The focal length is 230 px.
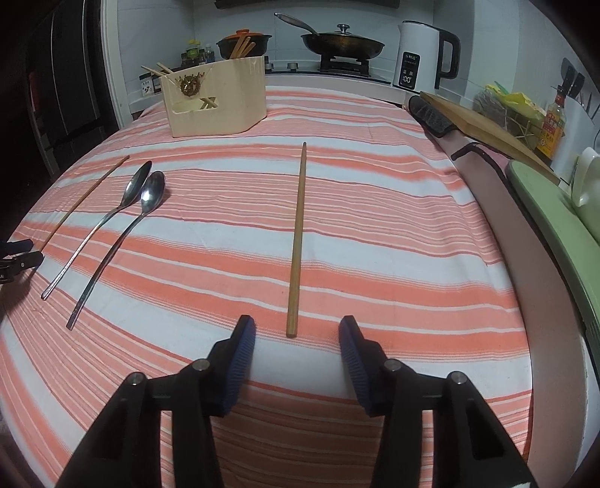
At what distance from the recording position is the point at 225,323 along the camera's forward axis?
0.409ft

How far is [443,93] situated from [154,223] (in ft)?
2.86

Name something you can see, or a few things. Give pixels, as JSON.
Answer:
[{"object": "pale green tray", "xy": [554, 225]}, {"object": "lidded frying pan", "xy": [343, 43]}, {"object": "white electric kettle", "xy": [423, 56]}, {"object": "sauce bottle", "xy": [551, 127]}, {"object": "wooden board", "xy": [483, 127]}]

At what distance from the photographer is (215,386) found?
0.225ft

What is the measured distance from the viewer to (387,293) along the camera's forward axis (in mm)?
135

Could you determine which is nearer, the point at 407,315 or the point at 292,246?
the point at 407,315

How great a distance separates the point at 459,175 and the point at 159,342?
34.3 centimetres

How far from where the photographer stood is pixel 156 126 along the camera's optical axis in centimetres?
40.3

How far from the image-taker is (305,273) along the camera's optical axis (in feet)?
0.48

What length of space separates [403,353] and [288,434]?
0.240 feet

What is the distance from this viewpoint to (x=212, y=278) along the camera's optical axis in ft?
0.47

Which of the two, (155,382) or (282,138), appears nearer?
(155,382)

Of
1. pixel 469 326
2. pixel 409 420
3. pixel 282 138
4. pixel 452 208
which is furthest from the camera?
pixel 282 138

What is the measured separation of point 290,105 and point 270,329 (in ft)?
1.54

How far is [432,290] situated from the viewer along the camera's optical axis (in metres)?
0.13

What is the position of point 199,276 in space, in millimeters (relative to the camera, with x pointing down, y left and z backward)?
(11, 65, -145)

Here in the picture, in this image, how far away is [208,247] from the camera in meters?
0.16

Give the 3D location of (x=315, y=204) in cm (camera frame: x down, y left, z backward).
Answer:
(-4.7, -1.7, -19.1)
